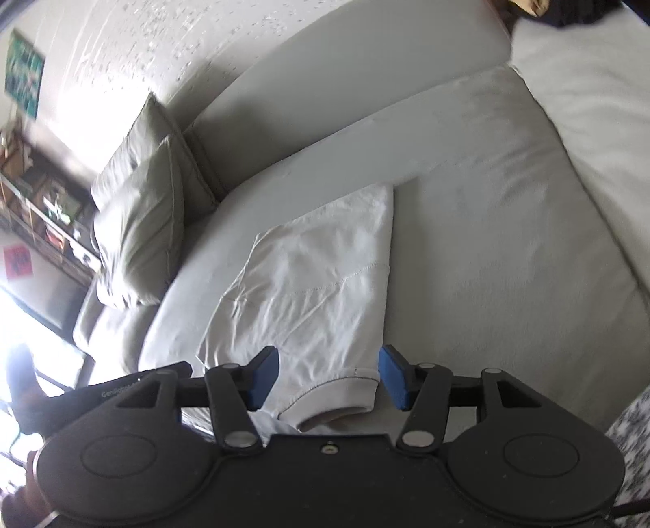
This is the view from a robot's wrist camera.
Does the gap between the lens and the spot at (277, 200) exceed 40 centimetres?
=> yes
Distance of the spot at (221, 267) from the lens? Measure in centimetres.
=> It's about 53.1 centimetres away.
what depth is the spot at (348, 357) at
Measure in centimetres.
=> About 23.7 centimetres.
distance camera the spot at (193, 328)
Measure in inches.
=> Looks like 18.2 inches.
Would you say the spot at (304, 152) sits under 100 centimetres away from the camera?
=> yes
